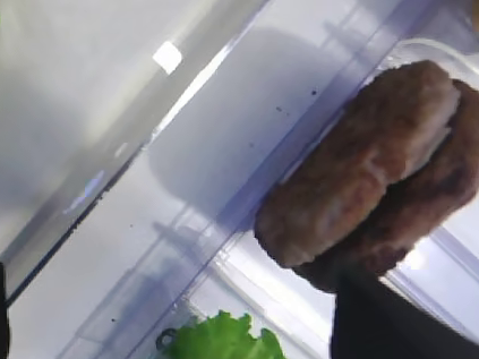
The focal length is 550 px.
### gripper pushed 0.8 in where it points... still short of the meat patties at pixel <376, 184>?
Yes.

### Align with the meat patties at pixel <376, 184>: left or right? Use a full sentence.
To grasp the meat patties at pixel <376, 184>, the jaws have to slide right.

